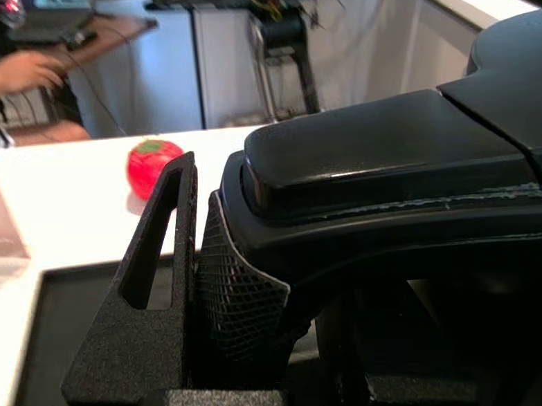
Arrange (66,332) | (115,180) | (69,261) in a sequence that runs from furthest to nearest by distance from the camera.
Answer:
(115,180) > (69,261) > (66,332)

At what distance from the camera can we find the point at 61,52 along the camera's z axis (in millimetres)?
1139

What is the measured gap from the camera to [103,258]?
45.8 centimetres

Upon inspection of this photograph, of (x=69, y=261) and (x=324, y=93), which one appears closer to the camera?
(x=69, y=261)

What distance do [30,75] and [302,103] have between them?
1.14m

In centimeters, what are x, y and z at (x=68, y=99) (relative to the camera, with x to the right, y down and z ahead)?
(-68.7, -34.9, 143.3)

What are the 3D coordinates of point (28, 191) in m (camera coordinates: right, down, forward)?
(-0.316, -0.015, 0.546)

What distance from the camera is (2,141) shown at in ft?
3.25

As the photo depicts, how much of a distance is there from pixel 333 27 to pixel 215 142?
144.5 centimetres

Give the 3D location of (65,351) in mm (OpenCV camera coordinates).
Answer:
(-178, 129, 368)

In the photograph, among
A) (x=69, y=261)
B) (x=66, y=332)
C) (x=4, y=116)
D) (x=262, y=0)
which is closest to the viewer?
(x=66, y=332)

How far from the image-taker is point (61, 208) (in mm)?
521

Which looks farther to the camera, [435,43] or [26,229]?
[435,43]

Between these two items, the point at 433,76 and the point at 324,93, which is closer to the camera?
the point at 433,76

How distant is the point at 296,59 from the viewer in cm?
168.9

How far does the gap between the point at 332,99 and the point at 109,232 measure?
175.4cm

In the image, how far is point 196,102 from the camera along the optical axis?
207.2 centimetres

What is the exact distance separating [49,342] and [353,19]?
71.03 inches

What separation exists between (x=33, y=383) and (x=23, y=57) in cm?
89.6

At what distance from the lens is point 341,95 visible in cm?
210.2

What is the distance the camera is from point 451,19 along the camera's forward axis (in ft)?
4.32

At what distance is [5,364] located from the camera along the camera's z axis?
359mm

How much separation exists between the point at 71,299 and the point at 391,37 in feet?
5.41
